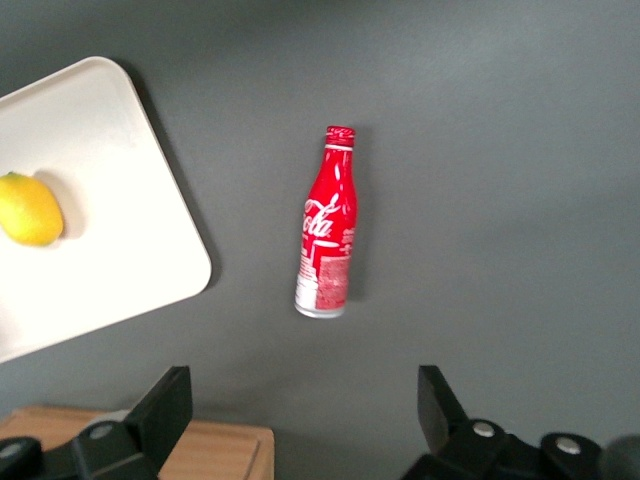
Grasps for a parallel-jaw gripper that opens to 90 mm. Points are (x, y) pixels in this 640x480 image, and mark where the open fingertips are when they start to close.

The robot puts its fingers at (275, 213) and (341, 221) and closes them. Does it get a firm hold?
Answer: No

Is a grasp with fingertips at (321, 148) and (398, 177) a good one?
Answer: No

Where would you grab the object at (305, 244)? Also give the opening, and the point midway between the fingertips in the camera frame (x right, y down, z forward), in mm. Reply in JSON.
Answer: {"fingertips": [[295, 217], [365, 226]], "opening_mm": 70, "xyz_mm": [6, -18, 384]}

